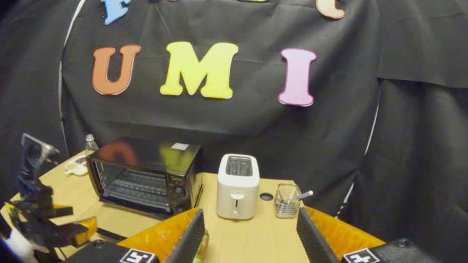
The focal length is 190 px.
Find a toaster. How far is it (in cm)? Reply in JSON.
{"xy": [235, 195], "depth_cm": 50.0}
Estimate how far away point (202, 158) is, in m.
0.67
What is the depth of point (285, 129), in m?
0.86
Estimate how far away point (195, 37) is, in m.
0.77
